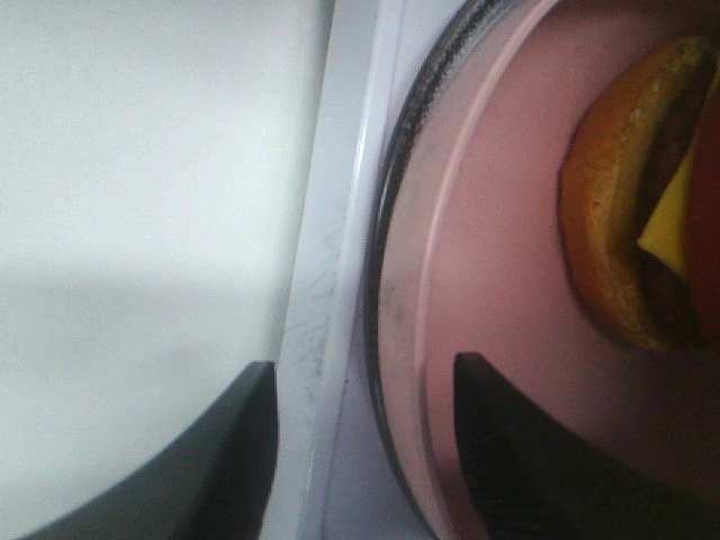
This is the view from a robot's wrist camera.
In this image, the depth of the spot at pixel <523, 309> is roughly 0.196 metres.
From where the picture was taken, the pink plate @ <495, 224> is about 0.186 metres away.
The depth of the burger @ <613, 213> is 0.180 metres.
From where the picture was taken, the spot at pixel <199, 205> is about 0.189 metres away.
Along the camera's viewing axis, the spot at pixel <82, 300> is 0.173 metres out.
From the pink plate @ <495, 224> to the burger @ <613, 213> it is 0.036 metres.
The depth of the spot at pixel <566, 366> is 0.208 metres.
